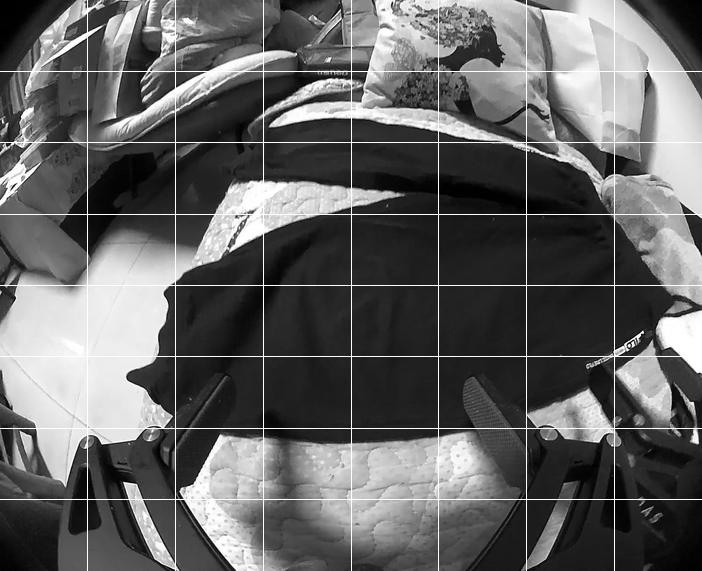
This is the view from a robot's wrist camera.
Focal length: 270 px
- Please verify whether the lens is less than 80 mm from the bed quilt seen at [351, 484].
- No
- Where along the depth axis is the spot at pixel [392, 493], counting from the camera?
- Somewhere near 113 mm.
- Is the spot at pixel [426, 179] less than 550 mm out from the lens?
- Yes
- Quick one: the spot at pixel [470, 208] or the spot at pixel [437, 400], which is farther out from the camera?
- My answer is the spot at pixel [470, 208].
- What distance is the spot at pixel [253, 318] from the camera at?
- Roughly 161 mm from the viewpoint.
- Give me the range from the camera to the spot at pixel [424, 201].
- About 223 mm from the camera.
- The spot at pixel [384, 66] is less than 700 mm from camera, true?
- Yes
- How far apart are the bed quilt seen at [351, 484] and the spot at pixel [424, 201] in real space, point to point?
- Just about 220 mm.
